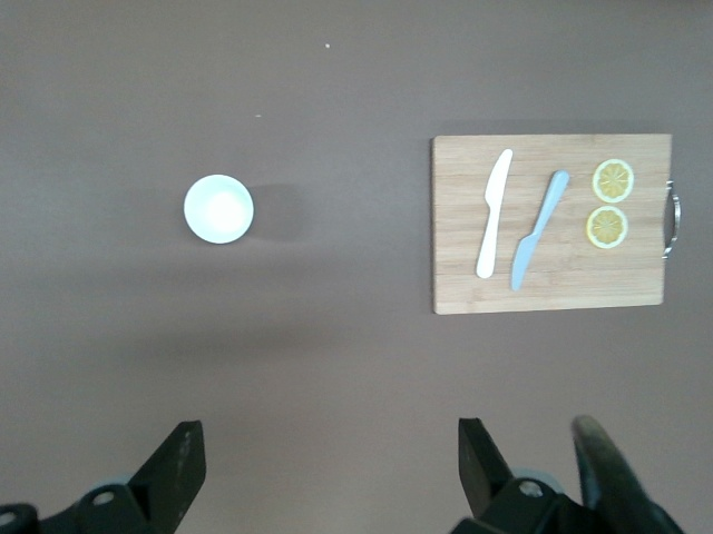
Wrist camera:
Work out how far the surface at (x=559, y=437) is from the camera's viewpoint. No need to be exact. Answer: About 63 cm
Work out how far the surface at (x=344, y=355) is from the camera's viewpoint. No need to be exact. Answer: About 59 cm
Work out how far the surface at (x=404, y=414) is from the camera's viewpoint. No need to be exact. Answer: About 61 cm
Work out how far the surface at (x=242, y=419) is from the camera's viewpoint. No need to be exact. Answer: About 59 cm
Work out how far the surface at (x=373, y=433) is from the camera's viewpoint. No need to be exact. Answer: About 61 cm
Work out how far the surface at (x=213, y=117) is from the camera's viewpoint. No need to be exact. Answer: About 55 cm
